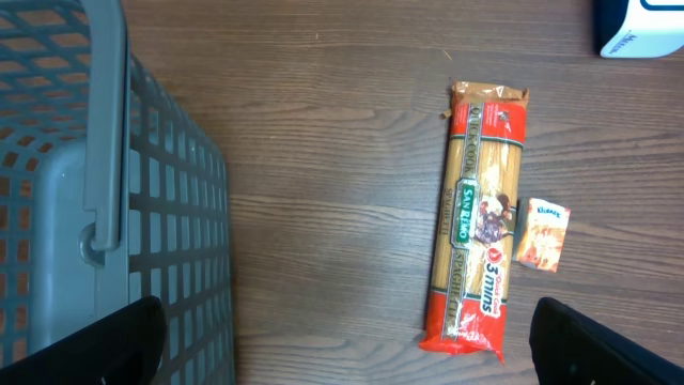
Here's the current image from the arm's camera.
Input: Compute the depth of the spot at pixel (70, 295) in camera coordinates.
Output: From the viewpoint of this photo, the spot at pixel (70, 295) is 42.4 cm away.
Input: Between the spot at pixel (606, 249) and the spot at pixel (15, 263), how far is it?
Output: The straight-line distance between the spot at pixel (15, 263) and the spot at pixel (606, 249) is 68.8 cm.
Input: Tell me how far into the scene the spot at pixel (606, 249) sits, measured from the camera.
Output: The distance between the lens and the spot at pixel (606, 249) is 41.0 cm.
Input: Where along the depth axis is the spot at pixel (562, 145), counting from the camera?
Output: The camera sees the spot at pixel (562, 145) at a depth of 42.8 cm.
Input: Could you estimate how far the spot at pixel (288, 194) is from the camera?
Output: The spot at pixel (288, 194) sits 43.9 cm from the camera.
